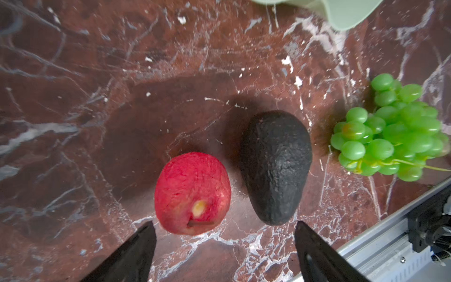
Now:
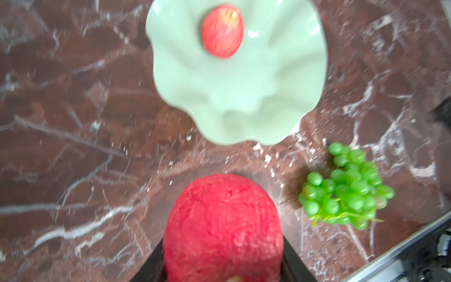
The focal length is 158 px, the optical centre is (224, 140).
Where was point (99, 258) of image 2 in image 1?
[13, 208]
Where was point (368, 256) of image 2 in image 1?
[381, 214]
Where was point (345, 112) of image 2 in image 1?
[398, 37]
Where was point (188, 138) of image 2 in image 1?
[182, 19]
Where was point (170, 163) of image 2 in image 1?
[148, 58]
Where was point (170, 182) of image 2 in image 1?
[148, 93]
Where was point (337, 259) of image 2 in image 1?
[353, 216]
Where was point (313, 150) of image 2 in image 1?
[353, 81]
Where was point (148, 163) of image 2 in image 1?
[105, 50]
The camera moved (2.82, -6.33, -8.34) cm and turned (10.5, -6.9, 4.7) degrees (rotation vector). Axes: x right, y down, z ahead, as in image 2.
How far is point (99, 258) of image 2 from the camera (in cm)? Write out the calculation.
Match in image 1: (13, 208)
Lens distortion: small, but non-square pixels can throw off triangulation
Estimated depth ≈ 20.3 cm
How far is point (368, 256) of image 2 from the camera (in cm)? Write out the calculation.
Match in image 1: (381, 214)
Lens distortion: small, but non-square pixels can throw off triangulation
Estimated depth ≈ 27.2 cm
